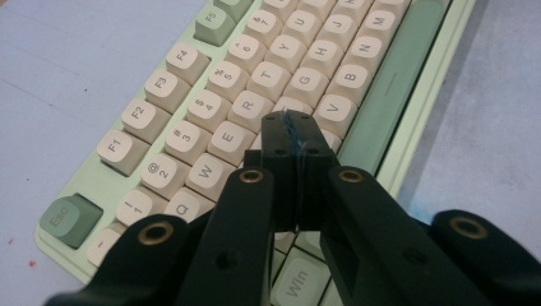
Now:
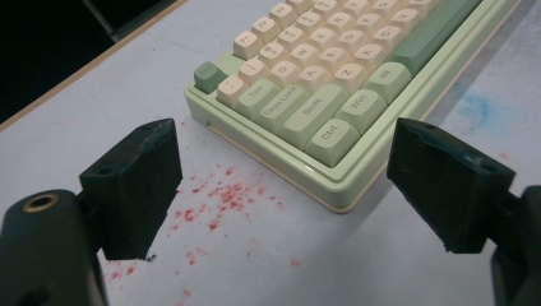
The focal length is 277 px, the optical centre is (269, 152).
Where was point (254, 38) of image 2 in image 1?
[129, 144]
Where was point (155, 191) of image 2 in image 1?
on the gripper
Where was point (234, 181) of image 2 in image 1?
out of view
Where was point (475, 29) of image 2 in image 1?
[419, 127]
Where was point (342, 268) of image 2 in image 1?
out of view
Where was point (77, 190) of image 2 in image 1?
out of view
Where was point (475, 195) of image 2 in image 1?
on the gripper
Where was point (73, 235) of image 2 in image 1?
on the gripper
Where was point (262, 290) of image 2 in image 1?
out of view
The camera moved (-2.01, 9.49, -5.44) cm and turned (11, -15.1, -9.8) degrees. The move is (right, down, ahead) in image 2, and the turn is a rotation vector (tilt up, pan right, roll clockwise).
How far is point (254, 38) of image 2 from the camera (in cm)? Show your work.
In image 1: (129, 144)
Lens distortion: small
Without the rotation = (129, 144) rotated by (-11, 15.1, 9.8) degrees = (210, 180)
Shift in y = 180 - 38 = 142 px
Pixels from centre = 180 - 152 = 28 px
Depth = (focal length × move down - pixels from centre × move ahead) / shift = (277 × 9.49 - 28 × (-5.44)) / 142 = (2628.73 - (-152.32)) / 142 = 2781.05 / 142 = 19.6 cm
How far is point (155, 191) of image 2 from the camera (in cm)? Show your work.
In image 1: it moves with the camera, so can't triangulate
Depth by eye ≈ 8.4 cm
